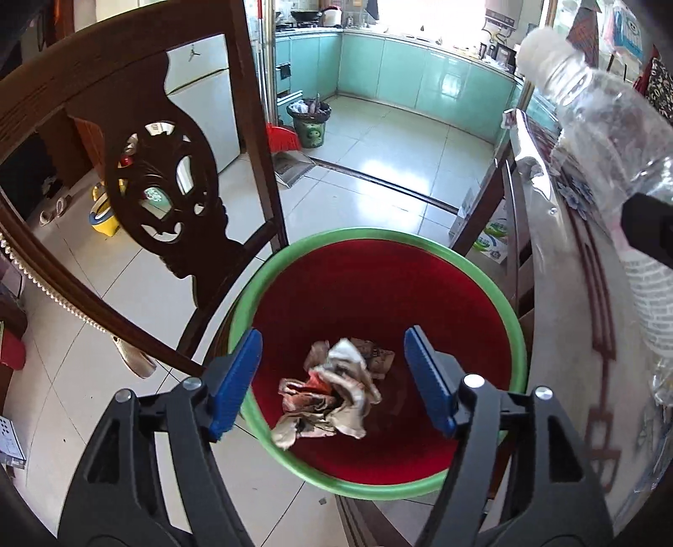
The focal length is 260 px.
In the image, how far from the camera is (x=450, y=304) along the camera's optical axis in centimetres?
26.8

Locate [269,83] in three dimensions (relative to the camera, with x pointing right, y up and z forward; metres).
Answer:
(-0.353, 0.967, 1.110)

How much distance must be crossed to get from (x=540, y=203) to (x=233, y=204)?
50.84 inches

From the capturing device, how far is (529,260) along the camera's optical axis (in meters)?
0.234

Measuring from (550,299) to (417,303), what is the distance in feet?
0.549

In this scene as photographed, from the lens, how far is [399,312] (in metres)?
0.322

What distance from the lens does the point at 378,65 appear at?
1.909 m

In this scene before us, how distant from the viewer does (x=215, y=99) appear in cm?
105.8

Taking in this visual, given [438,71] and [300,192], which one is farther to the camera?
[438,71]

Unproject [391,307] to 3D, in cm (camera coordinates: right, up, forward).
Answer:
(7.1, -5.5, 32.0)

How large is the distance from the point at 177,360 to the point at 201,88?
4.157 ft

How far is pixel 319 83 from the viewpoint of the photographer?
193.0 cm

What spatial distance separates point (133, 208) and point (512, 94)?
8.709 feet

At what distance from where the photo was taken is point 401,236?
260 millimetres

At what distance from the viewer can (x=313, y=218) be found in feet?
3.963

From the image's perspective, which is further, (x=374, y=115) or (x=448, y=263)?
(x=374, y=115)

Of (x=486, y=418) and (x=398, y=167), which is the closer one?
(x=486, y=418)

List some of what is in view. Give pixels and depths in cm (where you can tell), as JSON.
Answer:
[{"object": "red bin", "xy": [420, 240], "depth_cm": 25.6}, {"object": "table", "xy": [589, 337]}]
